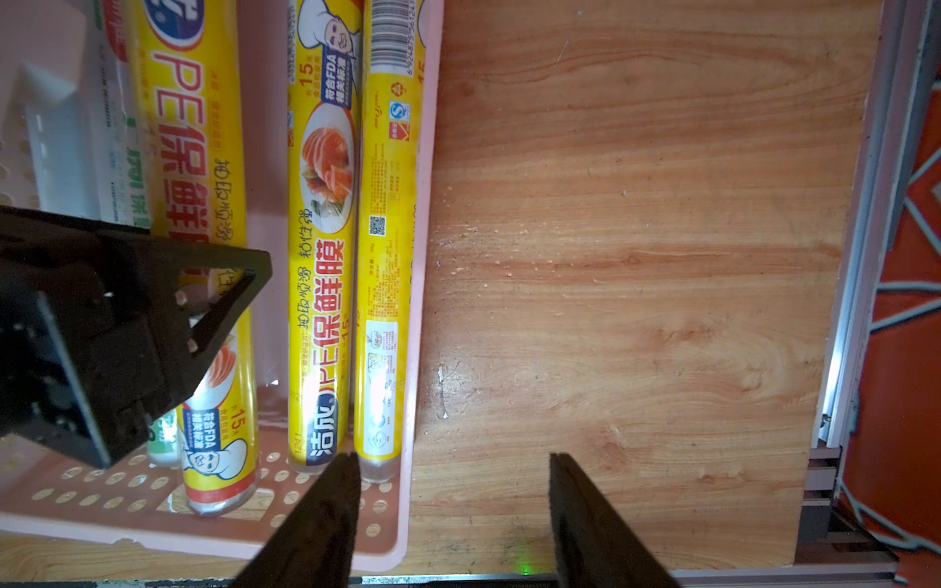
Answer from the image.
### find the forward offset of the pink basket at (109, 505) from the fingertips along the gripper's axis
6.4 cm

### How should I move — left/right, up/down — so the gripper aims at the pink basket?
left by 22.2 cm / down by 11.7 cm

